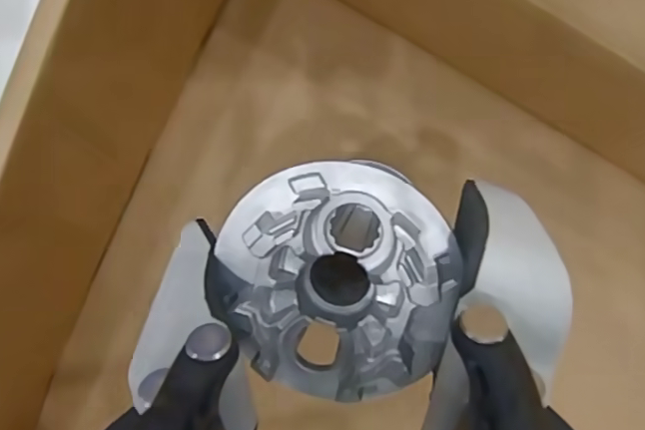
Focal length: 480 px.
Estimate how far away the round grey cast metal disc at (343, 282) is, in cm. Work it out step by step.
True size: about 5.5 cm
Edges: (304, 165), (380, 394)
Apparent size = sqrt((380 - 304)^2 + (394 - 165)^2) = 241 px
Distance = focal length * true size / apparent size = 480 * 5.5 / 241 = 11.0 cm
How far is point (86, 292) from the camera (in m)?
0.184
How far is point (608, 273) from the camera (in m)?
0.178
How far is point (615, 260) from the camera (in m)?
0.178
